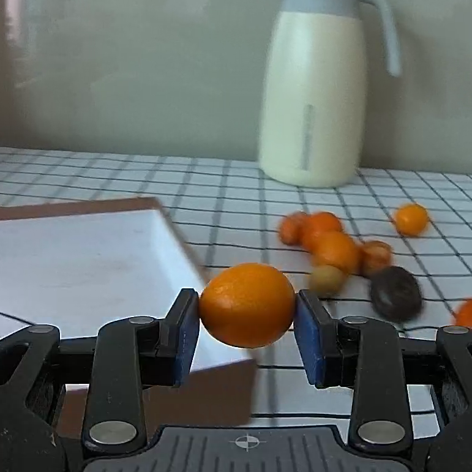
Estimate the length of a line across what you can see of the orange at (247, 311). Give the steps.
Real size ≈ 2.8 cm
Edges: (247, 262), (247, 349)
Size in the image = 349 - 262 = 87 px
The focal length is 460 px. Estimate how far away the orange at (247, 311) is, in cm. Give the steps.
Distance = focal length · real size / size in the image = 460 · 2.8 / 87 = 14.8 cm
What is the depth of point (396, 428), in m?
0.061
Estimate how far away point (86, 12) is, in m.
0.636
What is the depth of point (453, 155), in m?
0.693
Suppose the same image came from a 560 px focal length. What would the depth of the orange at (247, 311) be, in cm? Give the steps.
Distance = focal length · real size / size in the image = 560 · 2.8 / 87 = 18.0 cm
